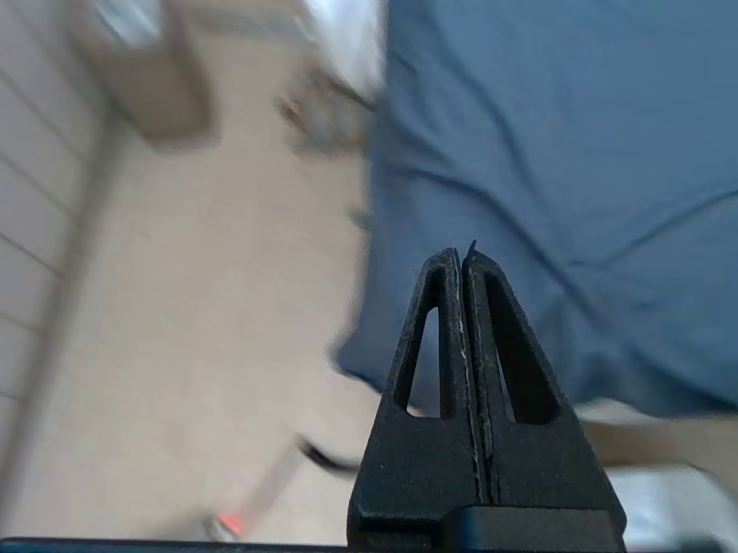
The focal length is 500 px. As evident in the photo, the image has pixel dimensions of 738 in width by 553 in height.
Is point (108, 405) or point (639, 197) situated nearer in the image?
point (639, 197)

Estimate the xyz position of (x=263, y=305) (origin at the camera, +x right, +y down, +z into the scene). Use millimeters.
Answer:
(-212, 59, 1042)

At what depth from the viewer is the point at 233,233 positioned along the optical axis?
43.78 inches

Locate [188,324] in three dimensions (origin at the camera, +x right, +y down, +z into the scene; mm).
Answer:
(-354, 95, 1027)

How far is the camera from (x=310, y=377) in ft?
3.213

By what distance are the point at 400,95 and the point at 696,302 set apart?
386mm

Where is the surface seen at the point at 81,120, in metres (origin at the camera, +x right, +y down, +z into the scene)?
(-0.611, -0.333, 1.132)

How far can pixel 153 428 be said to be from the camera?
0.945 m

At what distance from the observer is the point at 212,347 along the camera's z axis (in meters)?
1.008

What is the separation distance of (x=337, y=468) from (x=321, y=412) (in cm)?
10.4

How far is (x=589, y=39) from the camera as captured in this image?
1.872ft

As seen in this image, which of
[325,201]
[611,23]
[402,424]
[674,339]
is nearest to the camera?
[402,424]

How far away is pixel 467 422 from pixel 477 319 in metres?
0.026

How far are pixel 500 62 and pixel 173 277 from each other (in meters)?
0.790

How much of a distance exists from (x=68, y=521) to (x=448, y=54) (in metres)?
0.962

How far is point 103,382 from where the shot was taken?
979 mm

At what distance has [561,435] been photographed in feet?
0.256

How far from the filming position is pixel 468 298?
111 mm

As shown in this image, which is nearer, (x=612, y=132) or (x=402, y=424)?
(x=402, y=424)

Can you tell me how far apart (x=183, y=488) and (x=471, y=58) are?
0.832 metres

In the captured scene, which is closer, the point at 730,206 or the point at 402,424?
the point at 402,424

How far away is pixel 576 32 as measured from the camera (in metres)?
0.575

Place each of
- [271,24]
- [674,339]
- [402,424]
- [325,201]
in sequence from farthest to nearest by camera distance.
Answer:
[271,24] → [325,201] → [674,339] → [402,424]
